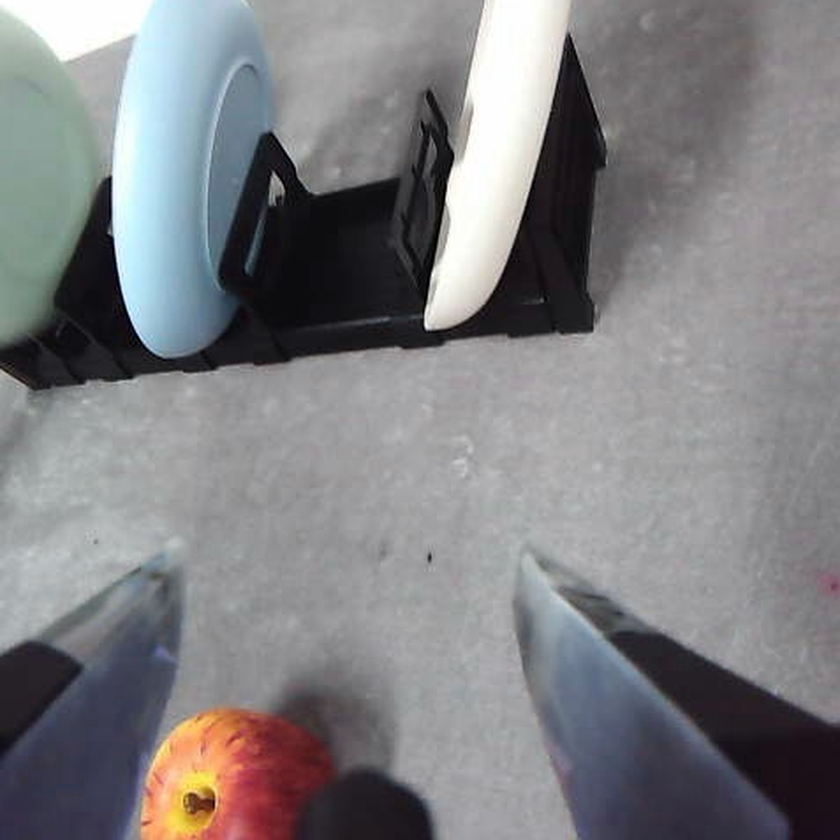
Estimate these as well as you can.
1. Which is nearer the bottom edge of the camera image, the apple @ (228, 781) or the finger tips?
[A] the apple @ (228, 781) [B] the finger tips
A
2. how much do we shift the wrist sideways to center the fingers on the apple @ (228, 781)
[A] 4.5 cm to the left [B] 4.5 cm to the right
A
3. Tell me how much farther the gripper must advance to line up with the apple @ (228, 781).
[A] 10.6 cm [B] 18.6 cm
A
